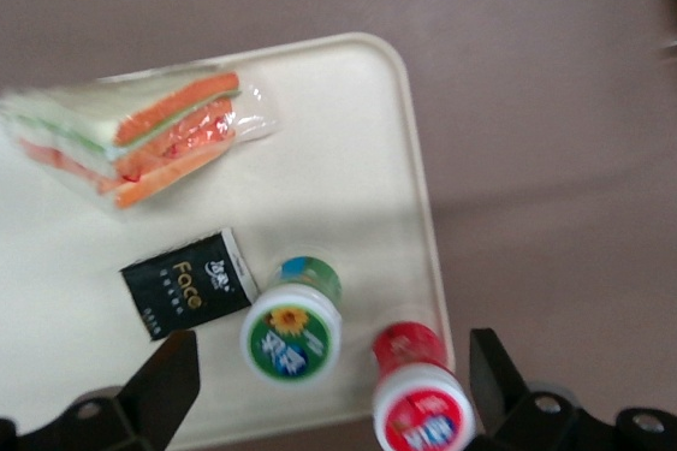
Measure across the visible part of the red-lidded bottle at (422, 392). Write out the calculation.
Physical size ≈ 5.0 cm
Edge pixels: (375, 392), (463, 392)
Size in the image = 463 - 375 = 88 px
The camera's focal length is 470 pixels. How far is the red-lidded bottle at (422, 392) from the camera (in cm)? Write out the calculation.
Depth = focal length * physical size / size in the image = 470 * 5.0 / 88 = 26.7 cm
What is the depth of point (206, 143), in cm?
27.7
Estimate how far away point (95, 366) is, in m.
0.329
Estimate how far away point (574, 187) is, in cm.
32.6
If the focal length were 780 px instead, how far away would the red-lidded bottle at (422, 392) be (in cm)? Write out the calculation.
Depth = focal length * physical size / size in the image = 780 * 5.0 / 88 = 44.3 cm
